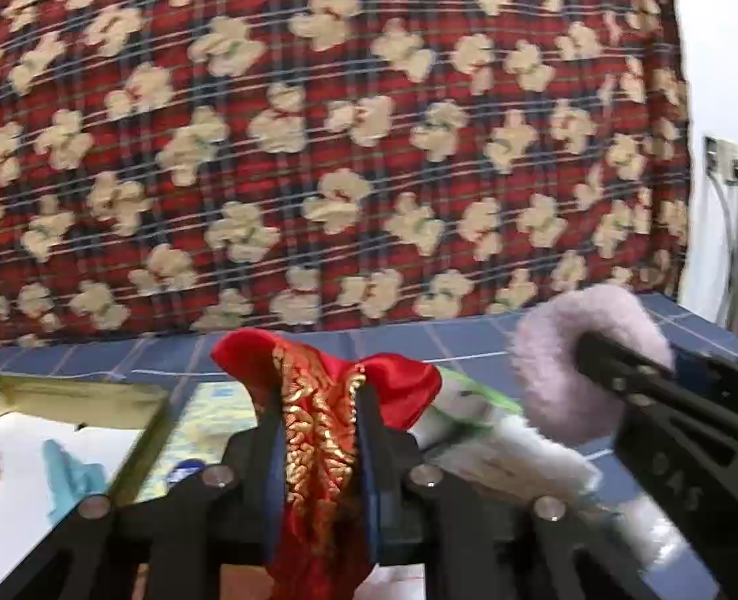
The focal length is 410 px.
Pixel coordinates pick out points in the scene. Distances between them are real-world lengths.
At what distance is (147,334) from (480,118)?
48.8 cm

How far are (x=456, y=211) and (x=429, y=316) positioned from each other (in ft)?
0.458

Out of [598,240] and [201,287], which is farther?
[598,240]

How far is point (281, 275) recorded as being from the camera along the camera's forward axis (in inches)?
18.02

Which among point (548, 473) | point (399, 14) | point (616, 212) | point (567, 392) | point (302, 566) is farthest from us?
point (616, 212)

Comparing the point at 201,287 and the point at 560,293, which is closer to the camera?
the point at 201,287

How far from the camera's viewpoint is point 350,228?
1.501ft

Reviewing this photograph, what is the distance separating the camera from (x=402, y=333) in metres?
0.477

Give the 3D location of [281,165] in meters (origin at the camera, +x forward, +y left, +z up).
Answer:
(0.410, 0.091, 0.144)

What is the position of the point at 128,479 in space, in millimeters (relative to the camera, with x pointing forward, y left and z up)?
(162, 117, -91)

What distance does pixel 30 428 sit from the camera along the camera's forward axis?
0.778 feet

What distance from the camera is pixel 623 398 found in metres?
0.120

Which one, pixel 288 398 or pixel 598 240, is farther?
pixel 598 240

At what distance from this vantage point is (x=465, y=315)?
536 mm

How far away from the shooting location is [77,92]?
31.7 centimetres

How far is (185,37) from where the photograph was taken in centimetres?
33.2

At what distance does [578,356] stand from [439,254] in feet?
1.156

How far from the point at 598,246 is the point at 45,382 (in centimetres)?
69.7

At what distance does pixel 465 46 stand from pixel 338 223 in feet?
0.895

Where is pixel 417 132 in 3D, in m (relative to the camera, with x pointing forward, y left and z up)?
(0.438, -0.060, 0.191)

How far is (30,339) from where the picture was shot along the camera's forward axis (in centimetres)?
41.1

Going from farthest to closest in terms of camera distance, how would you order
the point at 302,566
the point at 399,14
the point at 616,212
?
the point at 616,212
the point at 399,14
the point at 302,566

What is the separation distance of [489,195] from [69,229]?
51.3 centimetres
